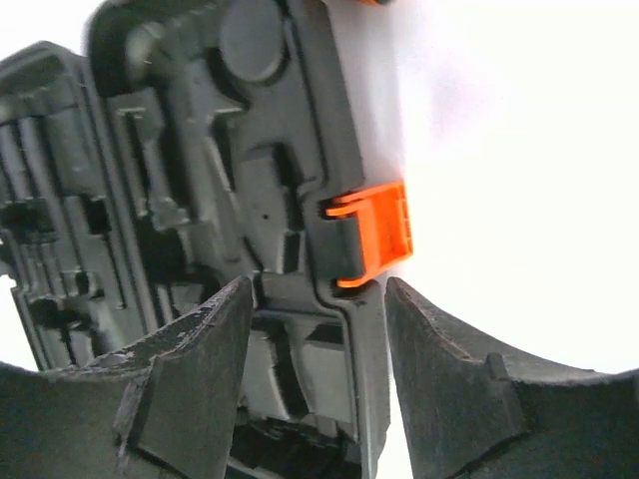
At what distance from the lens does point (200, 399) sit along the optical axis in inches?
3.33

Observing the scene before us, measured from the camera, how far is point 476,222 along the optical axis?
0.170 m

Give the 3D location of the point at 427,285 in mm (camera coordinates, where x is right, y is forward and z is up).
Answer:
(50, 186, -22)

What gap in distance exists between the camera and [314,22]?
0.468 feet

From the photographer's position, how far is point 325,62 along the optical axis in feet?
0.479

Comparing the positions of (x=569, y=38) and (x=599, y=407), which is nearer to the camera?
(x=599, y=407)

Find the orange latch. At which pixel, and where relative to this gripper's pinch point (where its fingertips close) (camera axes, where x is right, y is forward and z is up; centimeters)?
(373, 234), offset (2.2, 0.7, 1.9)

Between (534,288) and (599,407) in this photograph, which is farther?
(534,288)

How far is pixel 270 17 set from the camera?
144 mm

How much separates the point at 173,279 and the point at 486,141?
172 millimetres

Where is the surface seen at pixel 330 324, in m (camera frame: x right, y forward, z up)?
(0.004, 0.171, -0.037)

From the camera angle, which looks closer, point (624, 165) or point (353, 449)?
point (624, 165)

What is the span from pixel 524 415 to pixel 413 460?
0.216ft

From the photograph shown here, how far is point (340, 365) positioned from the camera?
16.7 cm

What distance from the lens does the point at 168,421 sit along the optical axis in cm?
6.7

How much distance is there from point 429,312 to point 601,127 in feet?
0.343

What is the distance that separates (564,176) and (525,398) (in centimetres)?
13.2

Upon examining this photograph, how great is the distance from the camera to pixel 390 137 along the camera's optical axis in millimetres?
178
